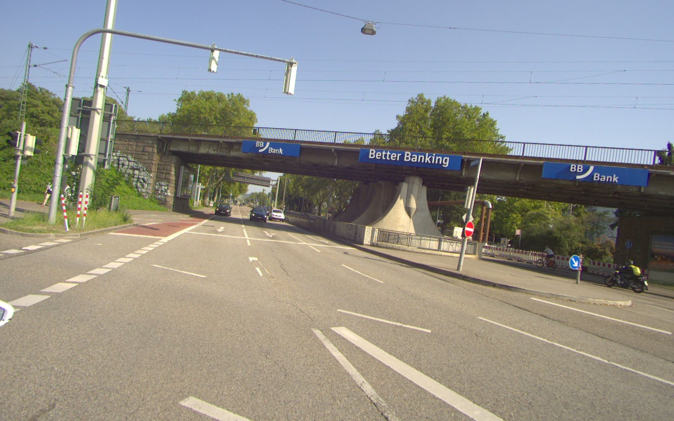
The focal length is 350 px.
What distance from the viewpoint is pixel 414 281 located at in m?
10.2

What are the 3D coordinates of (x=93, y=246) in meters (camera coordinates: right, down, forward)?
(-6.31, 0.67, 8.94)

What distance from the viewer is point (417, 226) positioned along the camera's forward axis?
77.7 ft

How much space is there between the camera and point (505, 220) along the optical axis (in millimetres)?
55477

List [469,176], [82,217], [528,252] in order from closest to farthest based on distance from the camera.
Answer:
[82,217], [469,176], [528,252]

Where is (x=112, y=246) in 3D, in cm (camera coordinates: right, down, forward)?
(-610, 69, 935)

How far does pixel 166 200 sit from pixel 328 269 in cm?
2436

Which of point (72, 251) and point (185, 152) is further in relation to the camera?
point (185, 152)

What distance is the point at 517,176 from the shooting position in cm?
2169

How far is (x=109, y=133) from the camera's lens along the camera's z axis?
14158 mm

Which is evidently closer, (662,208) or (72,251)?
(72,251)

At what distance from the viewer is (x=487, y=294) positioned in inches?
387

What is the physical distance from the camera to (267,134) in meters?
26.6

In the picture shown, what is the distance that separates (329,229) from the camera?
27.5 metres

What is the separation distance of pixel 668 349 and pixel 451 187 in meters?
23.2

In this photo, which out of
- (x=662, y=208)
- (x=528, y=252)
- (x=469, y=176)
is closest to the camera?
(x=469, y=176)

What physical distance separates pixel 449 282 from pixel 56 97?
86.6 metres

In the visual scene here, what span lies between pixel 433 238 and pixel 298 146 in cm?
1155

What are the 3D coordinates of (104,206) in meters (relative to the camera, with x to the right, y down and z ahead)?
(-9.67, -0.52, 14.28)

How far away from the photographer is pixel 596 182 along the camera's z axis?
20.0m

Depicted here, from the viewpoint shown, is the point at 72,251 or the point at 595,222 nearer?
the point at 72,251

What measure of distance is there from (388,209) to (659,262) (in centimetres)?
1886

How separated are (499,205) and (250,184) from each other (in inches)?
1840
